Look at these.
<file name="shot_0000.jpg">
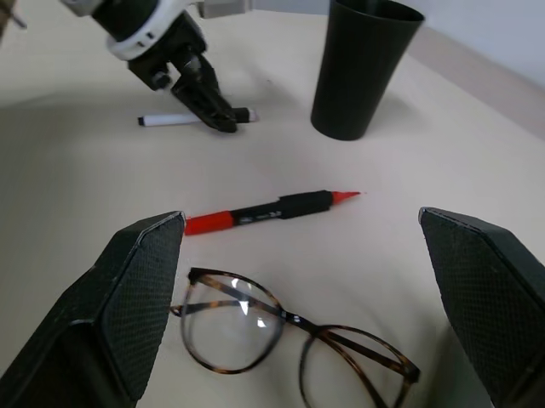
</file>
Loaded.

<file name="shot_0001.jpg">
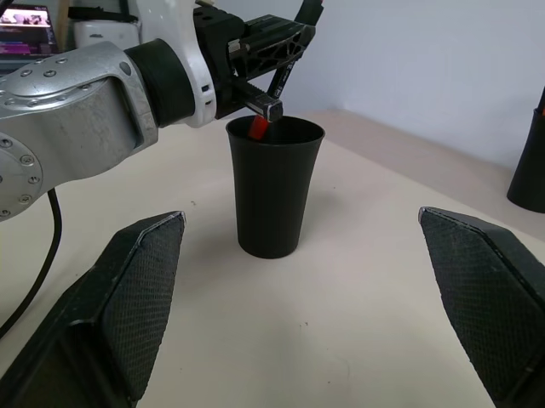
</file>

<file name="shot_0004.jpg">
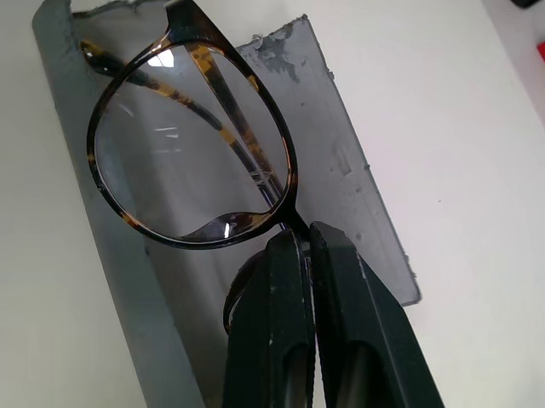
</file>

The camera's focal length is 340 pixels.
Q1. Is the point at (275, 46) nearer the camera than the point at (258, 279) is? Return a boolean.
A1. False

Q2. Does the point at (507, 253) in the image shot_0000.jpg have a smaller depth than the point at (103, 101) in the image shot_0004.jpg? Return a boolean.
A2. True

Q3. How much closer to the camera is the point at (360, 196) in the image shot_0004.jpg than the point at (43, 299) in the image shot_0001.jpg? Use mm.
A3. 85

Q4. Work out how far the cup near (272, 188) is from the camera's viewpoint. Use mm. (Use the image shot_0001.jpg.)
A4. 256

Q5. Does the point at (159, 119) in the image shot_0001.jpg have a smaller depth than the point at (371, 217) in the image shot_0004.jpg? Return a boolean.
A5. False

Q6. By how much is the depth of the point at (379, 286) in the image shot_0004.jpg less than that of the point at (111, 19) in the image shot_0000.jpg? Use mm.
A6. 146

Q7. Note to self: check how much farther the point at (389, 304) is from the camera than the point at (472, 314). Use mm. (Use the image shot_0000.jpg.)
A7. 122

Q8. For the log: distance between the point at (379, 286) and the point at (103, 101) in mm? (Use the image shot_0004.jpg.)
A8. 86

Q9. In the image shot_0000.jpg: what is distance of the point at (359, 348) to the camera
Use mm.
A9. 176

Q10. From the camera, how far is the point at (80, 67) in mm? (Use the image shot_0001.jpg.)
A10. 155

